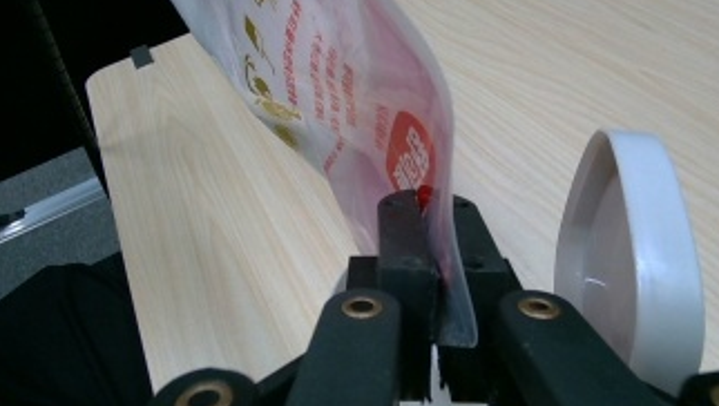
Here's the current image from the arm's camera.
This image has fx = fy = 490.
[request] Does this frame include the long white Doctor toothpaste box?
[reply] No
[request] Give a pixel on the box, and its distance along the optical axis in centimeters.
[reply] I can't see the box here.
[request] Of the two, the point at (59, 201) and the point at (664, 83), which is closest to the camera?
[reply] That would be the point at (664, 83).
